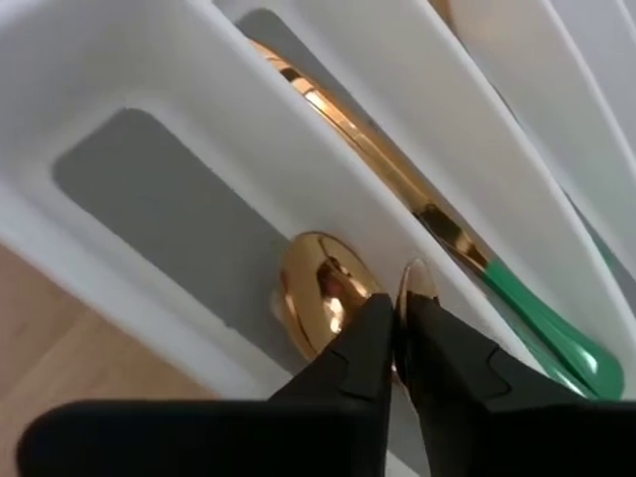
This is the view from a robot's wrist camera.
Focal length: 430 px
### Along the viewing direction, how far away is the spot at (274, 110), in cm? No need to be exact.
11 cm

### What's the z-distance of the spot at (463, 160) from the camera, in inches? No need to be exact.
6 in

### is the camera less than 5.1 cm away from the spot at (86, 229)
No

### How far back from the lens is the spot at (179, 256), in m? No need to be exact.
0.12 m

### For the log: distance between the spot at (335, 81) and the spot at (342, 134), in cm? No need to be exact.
2 cm

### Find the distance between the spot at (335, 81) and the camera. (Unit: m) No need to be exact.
0.16 m

